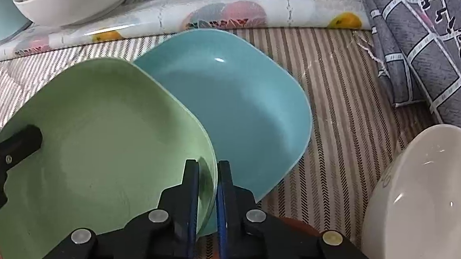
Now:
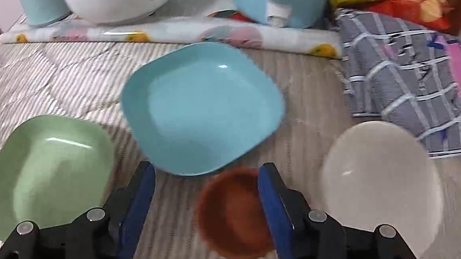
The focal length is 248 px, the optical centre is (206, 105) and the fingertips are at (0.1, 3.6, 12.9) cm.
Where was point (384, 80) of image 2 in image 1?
[432, 61]
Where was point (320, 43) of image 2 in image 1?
[340, 12]
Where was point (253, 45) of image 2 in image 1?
[255, 24]
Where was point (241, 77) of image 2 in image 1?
[247, 72]
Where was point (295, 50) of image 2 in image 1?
[309, 25]
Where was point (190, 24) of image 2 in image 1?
[168, 7]
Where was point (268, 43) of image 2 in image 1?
[274, 19]
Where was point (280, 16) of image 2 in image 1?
out of view
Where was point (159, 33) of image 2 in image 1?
[132, 25]
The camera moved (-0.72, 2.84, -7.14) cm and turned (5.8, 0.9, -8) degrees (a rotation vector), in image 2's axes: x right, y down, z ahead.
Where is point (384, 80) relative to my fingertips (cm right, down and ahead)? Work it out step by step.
In image 1: (432, 61)
Lens distortion: too large to triangulate
Depth ≈ 20.5 cm
Right of the camera ≈ 18.1 cm
Down from the camera ≈ -2.5 cm
From the fingertips = (right, down, depth) − fingertips = (18.1, -2.5, 20.5) − (0.1, 3.6, 12.9) = (18.0, -6.1, 7.6) cm
Between the fingers? no
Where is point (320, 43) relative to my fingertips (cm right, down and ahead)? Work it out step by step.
In image 1: (340, 12)
Lens distortion: too large to triangulate
Depth ≈ 28.5 cm
Right of the camera ≈ 14.5 cm
Down from the camera ≈ -7.9 cm
From the fingertips = (right, down, depth) − fingertips = (14.5, -7.9, 28.5) − (0.1, 3.6, 12.9) = (14.4, -11.5, 15.6) cm
Between the fingers? no
